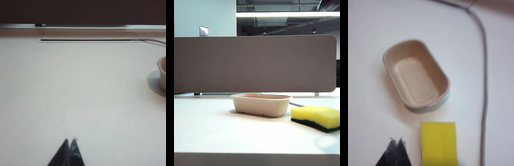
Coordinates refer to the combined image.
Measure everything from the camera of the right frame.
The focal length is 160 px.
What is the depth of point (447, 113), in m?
0.351
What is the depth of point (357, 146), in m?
0.340
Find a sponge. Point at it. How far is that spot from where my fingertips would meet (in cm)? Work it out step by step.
Where the fingertips would meet: at (395, 143), depth ≈ 9.6 cm
Sponge: at (438, 144), depth ≈ 28.9 cm
Ahead = object depth − fingertip depth = 28.9 − 9.6 = 19.3 cm
Right of the fingertips ≈ 5.9 cm
Down from the fingertips ≈ 7.7 cm
Total distance = √(ahead² + right² + down²) = √(19.3² + 5.9² + 7.7²) = 21.6 cm
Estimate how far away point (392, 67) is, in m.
0.423
